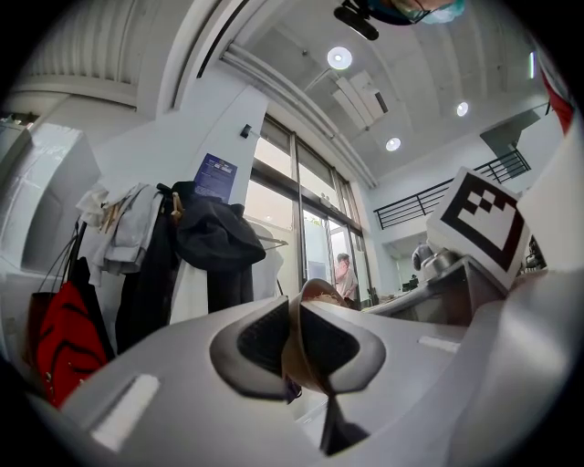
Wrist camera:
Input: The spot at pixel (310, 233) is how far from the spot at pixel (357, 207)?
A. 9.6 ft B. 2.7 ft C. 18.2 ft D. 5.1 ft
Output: A. 9.6 ft
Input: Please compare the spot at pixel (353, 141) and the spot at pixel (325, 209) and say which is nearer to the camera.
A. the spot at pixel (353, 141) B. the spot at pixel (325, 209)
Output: B. the spot at pixel (325, 209)
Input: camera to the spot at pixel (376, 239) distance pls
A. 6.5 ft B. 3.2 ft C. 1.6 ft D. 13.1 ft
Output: D. 13.1 ft
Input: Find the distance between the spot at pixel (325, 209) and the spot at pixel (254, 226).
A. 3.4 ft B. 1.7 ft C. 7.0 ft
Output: C. 7.0 ft
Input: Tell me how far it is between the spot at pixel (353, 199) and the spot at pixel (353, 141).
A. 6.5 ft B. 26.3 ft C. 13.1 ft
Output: A. 6.5 ft
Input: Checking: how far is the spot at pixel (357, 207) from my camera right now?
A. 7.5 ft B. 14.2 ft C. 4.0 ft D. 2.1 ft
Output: B. 14.2 ft
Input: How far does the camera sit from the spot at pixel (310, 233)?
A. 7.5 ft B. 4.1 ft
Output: A. 7.5 ft
